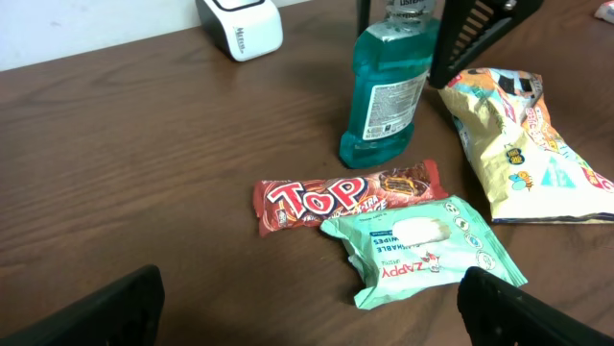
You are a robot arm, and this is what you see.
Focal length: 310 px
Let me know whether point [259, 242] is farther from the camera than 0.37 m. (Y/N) N.
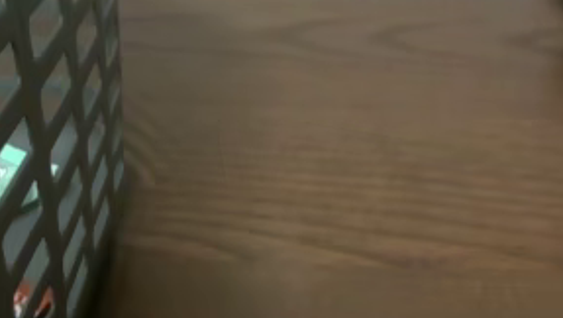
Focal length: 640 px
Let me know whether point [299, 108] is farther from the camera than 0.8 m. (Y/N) N.
